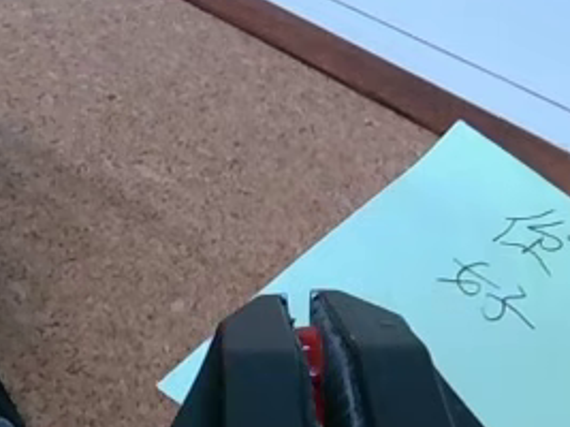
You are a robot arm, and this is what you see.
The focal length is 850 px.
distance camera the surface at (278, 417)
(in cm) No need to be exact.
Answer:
7
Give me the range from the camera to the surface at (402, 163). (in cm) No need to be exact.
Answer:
23
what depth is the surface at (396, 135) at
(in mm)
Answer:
237
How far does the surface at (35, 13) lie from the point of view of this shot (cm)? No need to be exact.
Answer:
27
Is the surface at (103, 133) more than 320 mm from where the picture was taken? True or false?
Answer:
false
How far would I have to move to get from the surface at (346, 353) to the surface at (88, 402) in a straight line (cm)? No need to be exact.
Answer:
10
